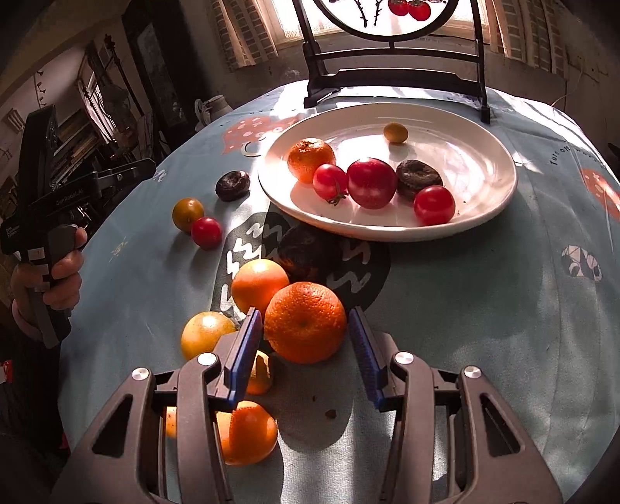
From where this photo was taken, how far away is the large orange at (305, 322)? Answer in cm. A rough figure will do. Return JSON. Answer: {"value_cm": 11}
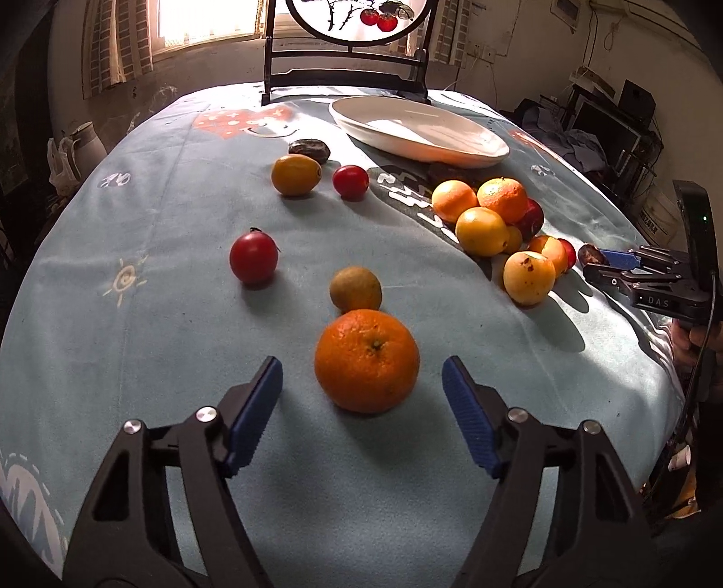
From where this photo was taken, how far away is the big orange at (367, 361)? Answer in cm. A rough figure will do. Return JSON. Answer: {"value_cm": 10}
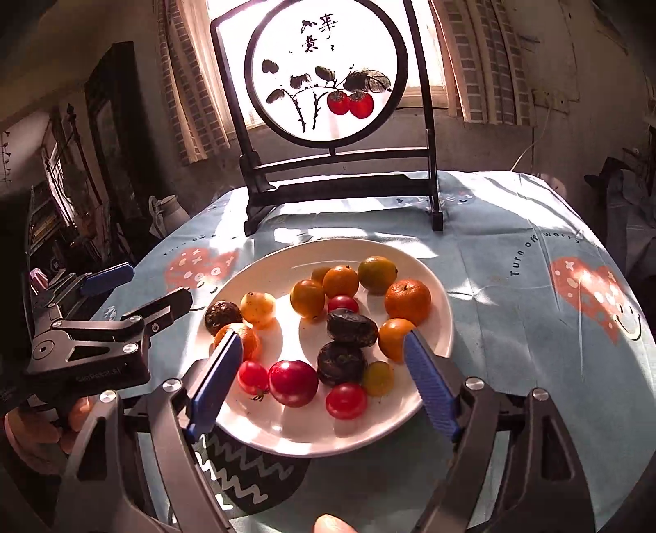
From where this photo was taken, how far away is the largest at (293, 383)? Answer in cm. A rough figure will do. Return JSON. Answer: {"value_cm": 17}
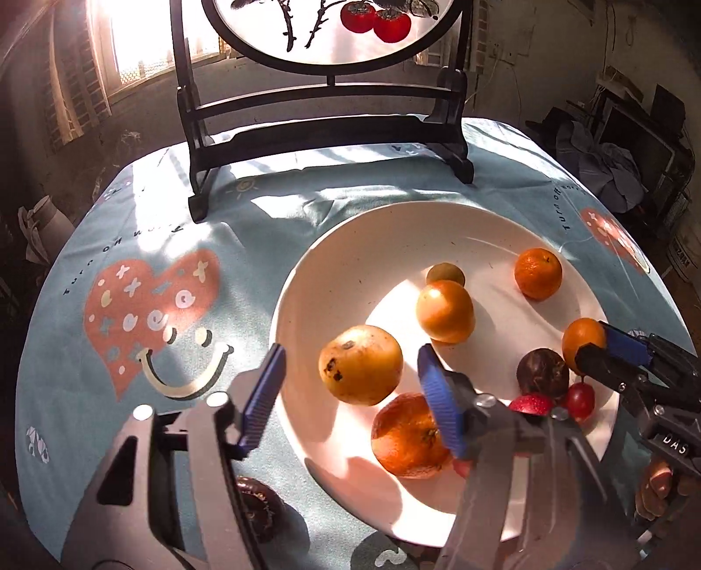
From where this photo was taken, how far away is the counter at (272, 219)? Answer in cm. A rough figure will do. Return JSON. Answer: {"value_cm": 25}
